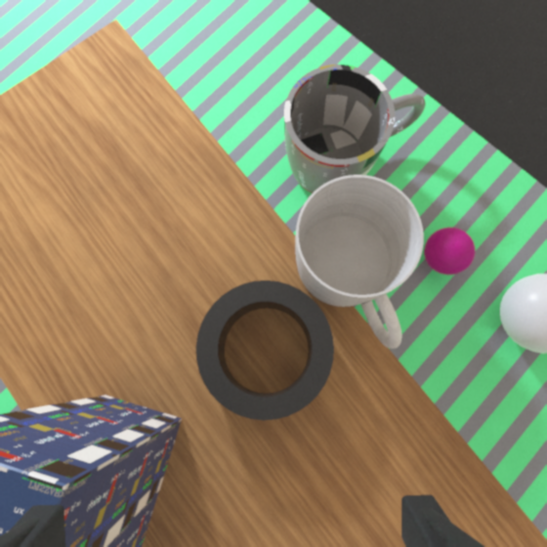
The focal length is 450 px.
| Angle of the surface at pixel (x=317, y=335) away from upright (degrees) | 90 |
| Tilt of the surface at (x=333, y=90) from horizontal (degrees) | 88 |
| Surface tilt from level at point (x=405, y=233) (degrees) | 88 |
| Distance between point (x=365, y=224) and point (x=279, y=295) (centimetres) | 11.6 |
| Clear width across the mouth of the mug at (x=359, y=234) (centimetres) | 9.1 |
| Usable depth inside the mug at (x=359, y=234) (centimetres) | 8.1 |
